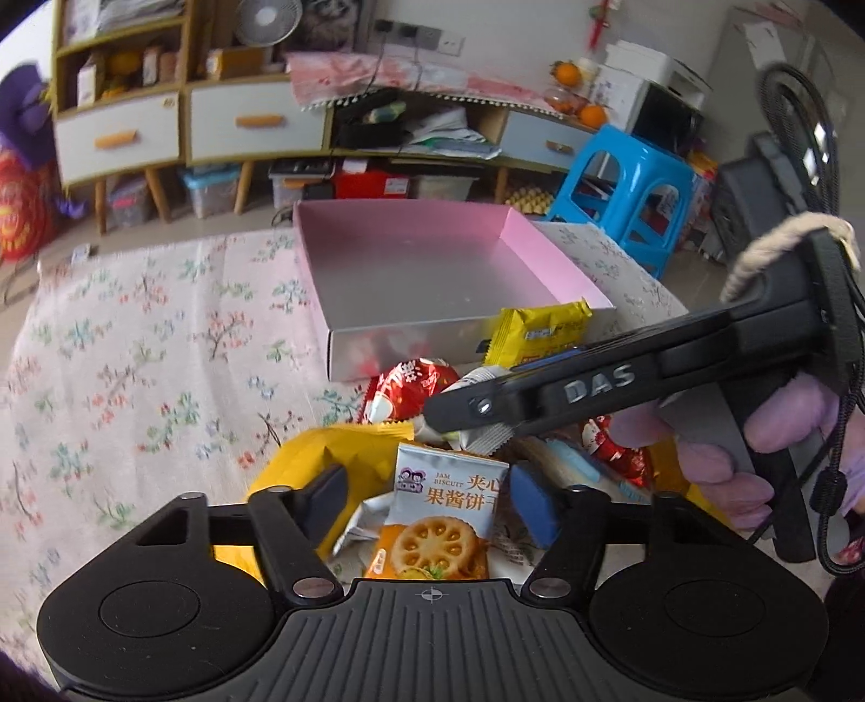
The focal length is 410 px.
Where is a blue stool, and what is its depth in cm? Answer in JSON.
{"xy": [644, 167], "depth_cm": 92.0}
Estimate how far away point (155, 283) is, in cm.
29.9
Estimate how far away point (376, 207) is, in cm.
38.1
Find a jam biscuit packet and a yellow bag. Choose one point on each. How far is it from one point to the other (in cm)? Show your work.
Jam biscuit packet: at (437, 532), depth ≈ 14.6 cm
Yellow bag: at (365, 449), depth ≈ 18.9 cm
Offset across the image ≈ 4.2 cm
Depth offset = 18.9 − 14.6 = 4.3 cm
Total distance = √(offset across the image² + depth offset²) = √(4.2² + 4.3²) = 6.0 cm
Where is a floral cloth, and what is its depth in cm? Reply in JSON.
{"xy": [160, 373], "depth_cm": 24.1}
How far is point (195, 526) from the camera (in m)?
0.074
